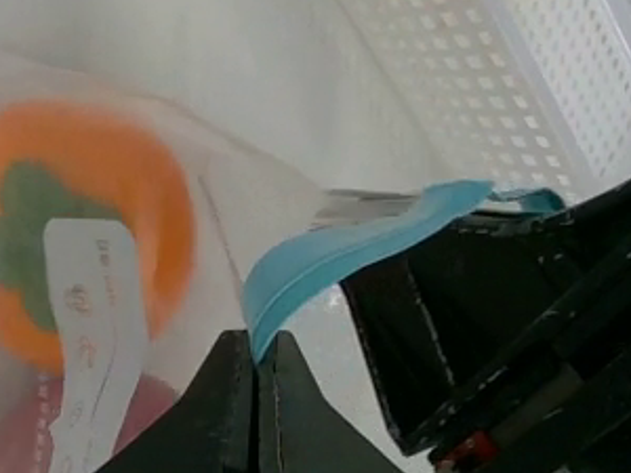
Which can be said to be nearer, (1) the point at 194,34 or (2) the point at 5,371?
(2) the point at 5,371

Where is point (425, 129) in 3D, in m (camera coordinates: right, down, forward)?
(0.054, -0.053, 0.412)

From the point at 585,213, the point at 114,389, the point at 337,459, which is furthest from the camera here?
the point at 114,389

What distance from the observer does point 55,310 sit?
0.25m

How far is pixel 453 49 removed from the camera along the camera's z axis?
1.115ft

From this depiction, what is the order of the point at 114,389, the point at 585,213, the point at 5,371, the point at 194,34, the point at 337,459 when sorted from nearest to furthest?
the point at 337,459, the point at 585,213, the point at 114,389, the point at 5,371, the point at 194,34

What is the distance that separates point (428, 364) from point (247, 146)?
166 millimetres

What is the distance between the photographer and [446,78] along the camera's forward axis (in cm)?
36.2

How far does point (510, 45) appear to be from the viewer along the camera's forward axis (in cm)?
30.3

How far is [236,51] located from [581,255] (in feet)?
0.68

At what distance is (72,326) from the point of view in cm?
25.0

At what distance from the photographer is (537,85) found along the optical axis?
1.028 ft

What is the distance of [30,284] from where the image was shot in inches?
10.13

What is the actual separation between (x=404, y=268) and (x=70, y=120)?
0.433 feet

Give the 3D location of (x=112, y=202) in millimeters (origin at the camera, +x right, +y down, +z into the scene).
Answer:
(-68, -11, 272)

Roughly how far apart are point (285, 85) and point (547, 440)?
230mm

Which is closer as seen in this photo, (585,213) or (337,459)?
(337,459)

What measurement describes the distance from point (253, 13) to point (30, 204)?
14.5cm

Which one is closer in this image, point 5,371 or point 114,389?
point 114,389

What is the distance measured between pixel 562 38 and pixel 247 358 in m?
0.43

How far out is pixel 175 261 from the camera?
28.5 cm

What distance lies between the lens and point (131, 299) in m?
0.26

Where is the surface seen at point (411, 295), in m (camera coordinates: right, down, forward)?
(0.025, 0.016, 0.219)
